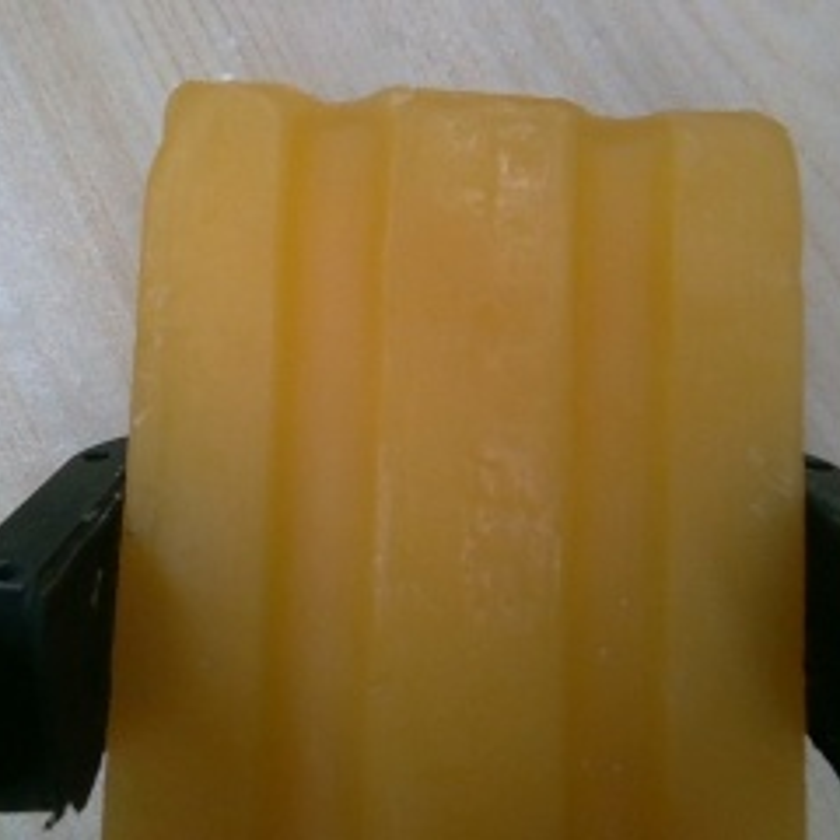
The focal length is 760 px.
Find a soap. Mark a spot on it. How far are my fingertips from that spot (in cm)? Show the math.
Where the fingertips would meet: at (426, 463), depth ≈ 11.2 cm
Soap: at (456, 631), depth ≈ 7.1 cm
Forward = object depth - fingertip depth = 7.1 - 11.2 = -4.1 cm
Right of the fingertips ≈ 0.0 cm
Down from the fingertips ≈ 1.3 cm
Straight-line distance = √(forward² + right² + down²) = √((-4.1)² + 0.0² + 1.3²) = 4.3 cm
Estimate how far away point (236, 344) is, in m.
0.075
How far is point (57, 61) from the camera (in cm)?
11.1
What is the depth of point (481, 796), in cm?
7.1
